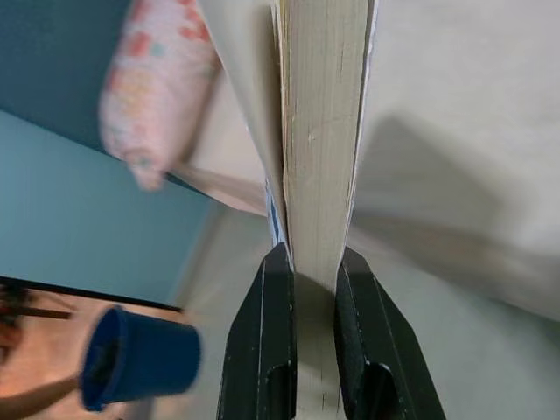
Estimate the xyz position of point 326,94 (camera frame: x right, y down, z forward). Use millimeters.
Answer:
(10, -22, 70)

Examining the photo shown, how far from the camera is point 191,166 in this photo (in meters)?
0.74

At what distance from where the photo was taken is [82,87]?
931 millimetres

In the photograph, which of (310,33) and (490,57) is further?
(490,57)

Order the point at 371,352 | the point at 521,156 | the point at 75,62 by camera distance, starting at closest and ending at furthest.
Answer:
the point at 371,352, the point at 521,156, the point at 75,62

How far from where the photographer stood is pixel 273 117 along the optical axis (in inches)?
3.20

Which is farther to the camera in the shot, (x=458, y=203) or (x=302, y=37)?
(x=458, y=203)

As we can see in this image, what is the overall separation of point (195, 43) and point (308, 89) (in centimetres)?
74.4

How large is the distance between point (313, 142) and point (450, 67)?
1.103ft

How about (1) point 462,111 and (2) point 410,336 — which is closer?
(2) point 410,336

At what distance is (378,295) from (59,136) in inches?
44.89

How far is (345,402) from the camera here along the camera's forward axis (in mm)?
73

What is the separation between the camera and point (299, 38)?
0.222 feet

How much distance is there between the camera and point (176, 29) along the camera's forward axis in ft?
2.30

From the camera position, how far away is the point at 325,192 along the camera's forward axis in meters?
0.08

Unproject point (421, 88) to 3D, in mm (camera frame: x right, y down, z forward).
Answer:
(147, -119, 358)

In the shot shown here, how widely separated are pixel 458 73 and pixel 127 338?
104.5cm

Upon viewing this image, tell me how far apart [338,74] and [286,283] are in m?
0.05

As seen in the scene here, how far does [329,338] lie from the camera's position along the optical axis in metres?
0.09

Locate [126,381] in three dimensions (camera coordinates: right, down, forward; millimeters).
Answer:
(-448, 520, 1036)

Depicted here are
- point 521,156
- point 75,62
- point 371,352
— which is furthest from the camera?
point 75,62

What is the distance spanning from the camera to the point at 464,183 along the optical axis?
30.5 centimetres

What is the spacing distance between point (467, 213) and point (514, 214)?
0.117ft
